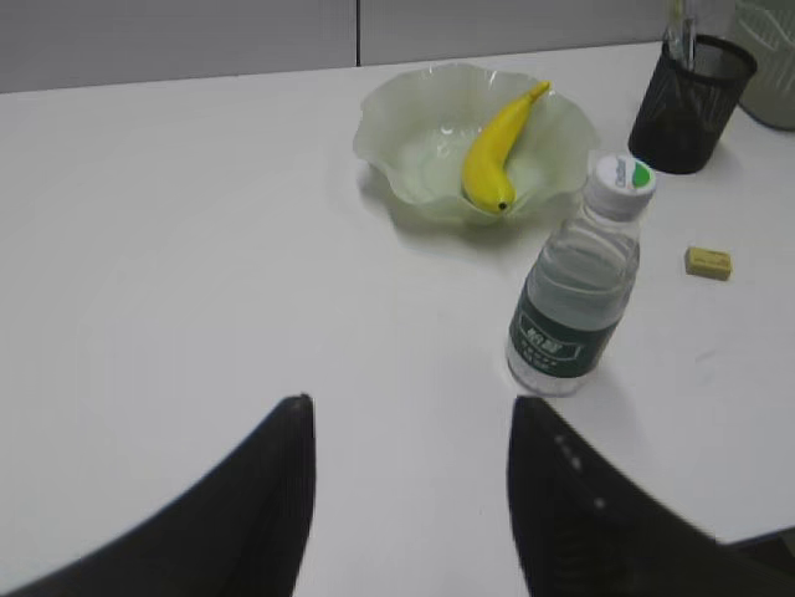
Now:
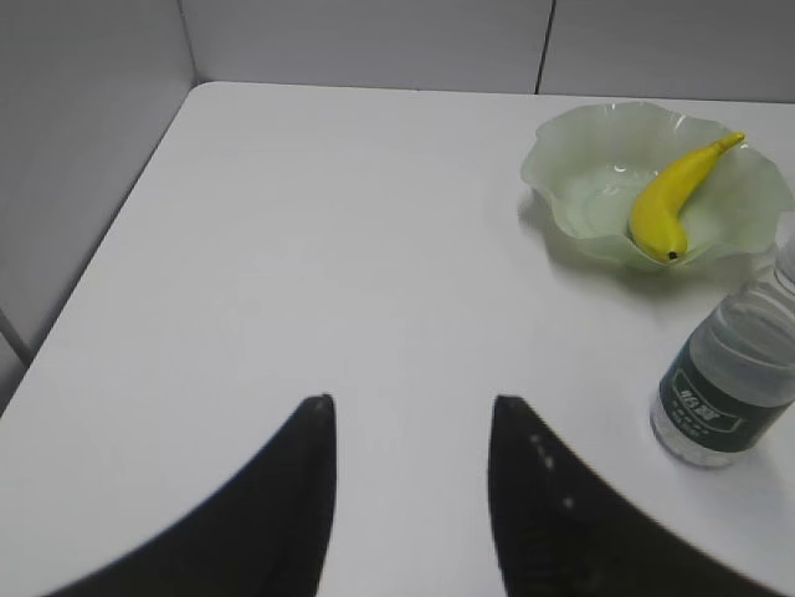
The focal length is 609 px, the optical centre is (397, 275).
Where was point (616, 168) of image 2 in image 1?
[443, 130]
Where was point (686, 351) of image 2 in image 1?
[524, 293]
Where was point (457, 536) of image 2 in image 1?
[346, 518]
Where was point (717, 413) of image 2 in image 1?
[560, 344]
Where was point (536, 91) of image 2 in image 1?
[357, 62]
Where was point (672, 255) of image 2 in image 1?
[502, 206]
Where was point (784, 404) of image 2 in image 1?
[612, 324]
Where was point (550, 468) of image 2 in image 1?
on the gripper
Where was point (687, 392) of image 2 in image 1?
[532, 330]
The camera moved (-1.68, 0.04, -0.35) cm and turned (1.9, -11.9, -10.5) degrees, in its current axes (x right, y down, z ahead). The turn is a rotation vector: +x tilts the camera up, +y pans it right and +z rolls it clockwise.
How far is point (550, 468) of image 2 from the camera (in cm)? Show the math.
Same point in image 1: it moves with the camera, so can't triangulate
Depth ≈ 8.9 cm
